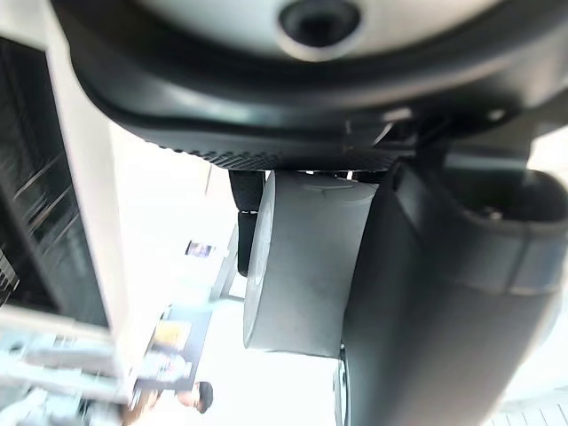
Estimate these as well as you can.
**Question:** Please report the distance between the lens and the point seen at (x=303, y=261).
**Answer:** 3.0 inches.

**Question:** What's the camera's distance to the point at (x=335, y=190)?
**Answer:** 3.3 inches.

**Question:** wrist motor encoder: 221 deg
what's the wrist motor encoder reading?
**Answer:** 221 deg

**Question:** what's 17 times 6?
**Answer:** 102

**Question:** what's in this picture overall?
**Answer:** A close-up of black and grey gripper or machine parts seen from a tilted wrist camera, with a bright, washed-out, blurry room behind.

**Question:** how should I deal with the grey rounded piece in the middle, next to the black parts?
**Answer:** Don't pull on it; check if it's attached first.

